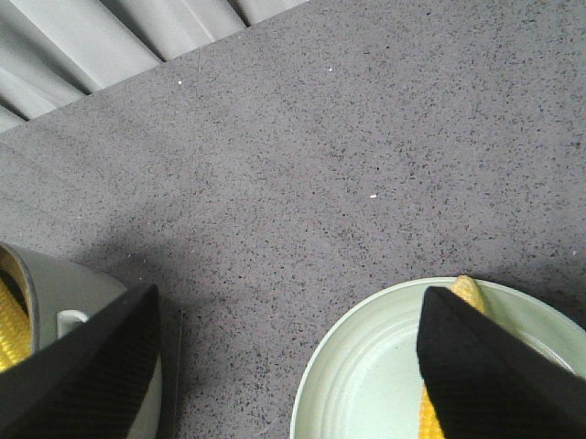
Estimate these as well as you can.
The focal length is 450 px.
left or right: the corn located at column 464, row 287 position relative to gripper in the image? right
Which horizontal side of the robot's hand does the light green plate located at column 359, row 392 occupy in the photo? right
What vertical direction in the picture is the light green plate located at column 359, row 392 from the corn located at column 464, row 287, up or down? down
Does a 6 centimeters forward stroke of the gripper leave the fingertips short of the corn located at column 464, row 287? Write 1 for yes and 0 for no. 1
